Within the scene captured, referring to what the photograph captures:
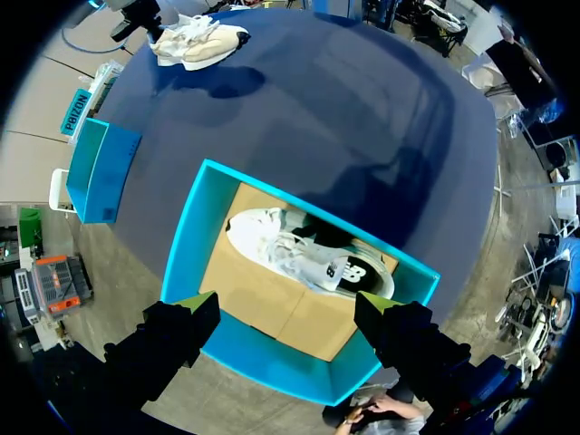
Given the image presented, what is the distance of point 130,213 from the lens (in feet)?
1.430

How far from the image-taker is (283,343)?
0.367 metres

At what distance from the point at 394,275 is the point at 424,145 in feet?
0.952

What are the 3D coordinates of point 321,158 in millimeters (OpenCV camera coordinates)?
(64, -124, 355)

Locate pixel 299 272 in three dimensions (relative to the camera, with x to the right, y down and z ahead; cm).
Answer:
(1.6, 7.1, 26.5)

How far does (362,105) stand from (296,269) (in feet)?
1.183

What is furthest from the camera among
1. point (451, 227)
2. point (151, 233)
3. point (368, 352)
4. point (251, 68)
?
point (151, 233)

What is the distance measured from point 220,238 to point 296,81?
0.397m

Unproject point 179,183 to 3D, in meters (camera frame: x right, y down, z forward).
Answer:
(-0.261, -0.093, 0.403)

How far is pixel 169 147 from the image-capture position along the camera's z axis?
40.8 centimetres

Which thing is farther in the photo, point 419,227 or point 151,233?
point 151,233

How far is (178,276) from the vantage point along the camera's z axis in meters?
0.283

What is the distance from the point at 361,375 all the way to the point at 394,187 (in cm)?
35.6

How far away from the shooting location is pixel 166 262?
0.416m

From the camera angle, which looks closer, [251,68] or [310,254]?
[310,254]

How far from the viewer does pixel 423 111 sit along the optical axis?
315 mm

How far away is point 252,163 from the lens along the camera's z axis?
375 millimetres

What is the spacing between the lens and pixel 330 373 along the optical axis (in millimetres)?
315

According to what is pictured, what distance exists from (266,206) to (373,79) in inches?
15.70

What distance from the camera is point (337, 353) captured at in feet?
1.156

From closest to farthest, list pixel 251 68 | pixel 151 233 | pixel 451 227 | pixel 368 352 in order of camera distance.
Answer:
pixel 368 352 < pixel 451 227 < pixel 251 68 < pixel 151 233

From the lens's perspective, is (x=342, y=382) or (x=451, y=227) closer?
(x=342, y=382)

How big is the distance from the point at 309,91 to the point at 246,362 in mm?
564
